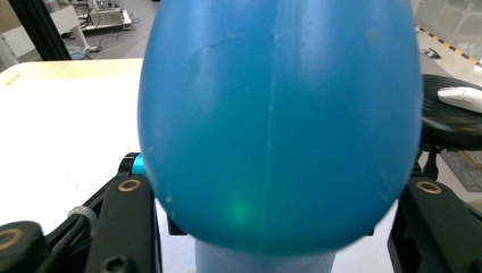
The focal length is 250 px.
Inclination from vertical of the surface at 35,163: 90 degrees
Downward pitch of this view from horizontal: 39 degrees
